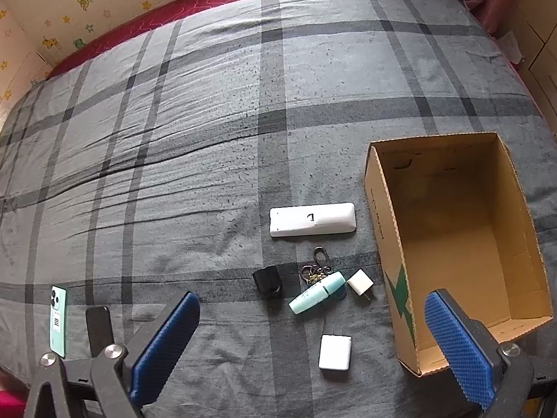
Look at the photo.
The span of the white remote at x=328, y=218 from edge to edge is 1.7 inches.
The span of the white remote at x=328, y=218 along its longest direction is 5.3 inches.
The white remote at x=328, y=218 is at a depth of 16.4 inches.
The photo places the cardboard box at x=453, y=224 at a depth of 16.2 inches.
